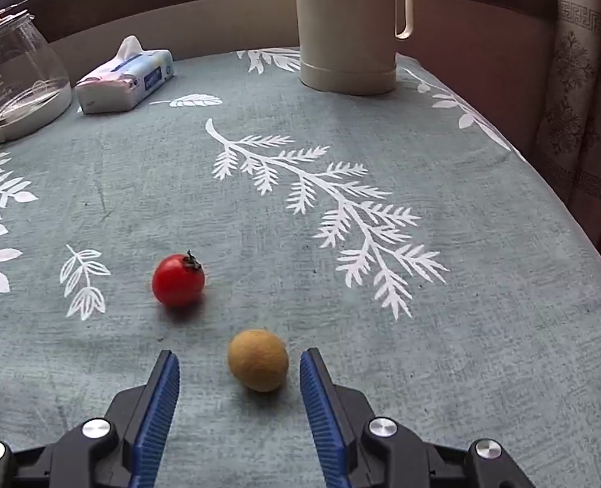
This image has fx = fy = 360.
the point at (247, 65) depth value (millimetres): 485
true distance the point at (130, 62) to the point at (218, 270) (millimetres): 381
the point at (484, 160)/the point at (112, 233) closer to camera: point at (112, 233)
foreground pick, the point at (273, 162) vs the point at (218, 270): point at (218, 270)
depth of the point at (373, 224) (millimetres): 233
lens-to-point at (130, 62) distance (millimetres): 413
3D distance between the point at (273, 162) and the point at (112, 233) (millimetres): 137
